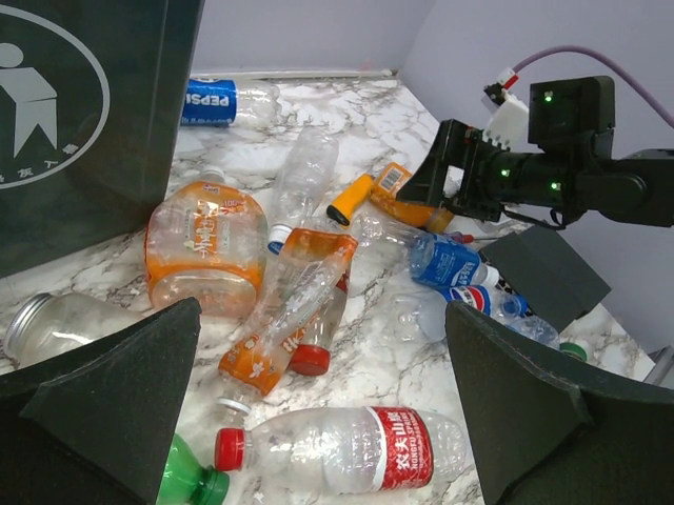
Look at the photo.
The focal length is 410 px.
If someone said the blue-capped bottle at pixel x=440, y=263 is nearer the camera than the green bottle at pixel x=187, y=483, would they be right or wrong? Wrong.
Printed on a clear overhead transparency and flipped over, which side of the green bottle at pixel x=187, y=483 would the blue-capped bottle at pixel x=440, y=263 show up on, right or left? Left.
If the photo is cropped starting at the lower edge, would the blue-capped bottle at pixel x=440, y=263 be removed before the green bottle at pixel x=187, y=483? No.
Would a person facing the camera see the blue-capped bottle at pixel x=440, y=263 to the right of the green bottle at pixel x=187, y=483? No.
